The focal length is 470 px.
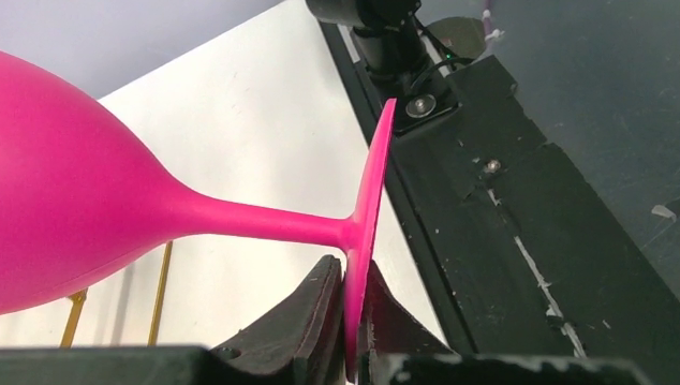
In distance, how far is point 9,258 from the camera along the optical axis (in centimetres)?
11.3

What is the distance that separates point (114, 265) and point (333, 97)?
1.411 ft

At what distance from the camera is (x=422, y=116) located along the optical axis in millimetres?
453

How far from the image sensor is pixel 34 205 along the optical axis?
0.113 meters

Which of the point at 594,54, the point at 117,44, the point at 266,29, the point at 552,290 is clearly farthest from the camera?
the point at 117,44

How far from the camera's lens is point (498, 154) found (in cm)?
39.9

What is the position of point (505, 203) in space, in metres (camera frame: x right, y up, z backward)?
(0.134, -0.009, -0.369)

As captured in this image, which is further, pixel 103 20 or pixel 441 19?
pixel 103 20

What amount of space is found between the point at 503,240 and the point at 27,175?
0.314 m

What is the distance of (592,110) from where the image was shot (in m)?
0.386

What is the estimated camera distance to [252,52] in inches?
25.92

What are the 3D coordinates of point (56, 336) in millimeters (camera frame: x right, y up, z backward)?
(-292, -149, -488)

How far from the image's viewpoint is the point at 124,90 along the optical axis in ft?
2.423

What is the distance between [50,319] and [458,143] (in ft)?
1.512

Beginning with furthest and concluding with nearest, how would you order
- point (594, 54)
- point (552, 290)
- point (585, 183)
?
point (594, 54), point (585, 183), point (552, 290)

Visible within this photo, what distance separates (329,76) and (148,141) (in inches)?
10.20

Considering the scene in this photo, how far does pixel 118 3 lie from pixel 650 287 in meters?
0.746

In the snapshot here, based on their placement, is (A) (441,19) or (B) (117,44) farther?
(B) (117,44)

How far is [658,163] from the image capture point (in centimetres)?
33.8

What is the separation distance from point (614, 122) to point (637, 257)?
0.409 feet

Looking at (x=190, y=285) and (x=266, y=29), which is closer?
(x=190, y=285)

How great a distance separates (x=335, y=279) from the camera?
0.394 ft

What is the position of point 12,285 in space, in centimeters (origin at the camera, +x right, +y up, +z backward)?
(-8.0, -2.3, -11.7)
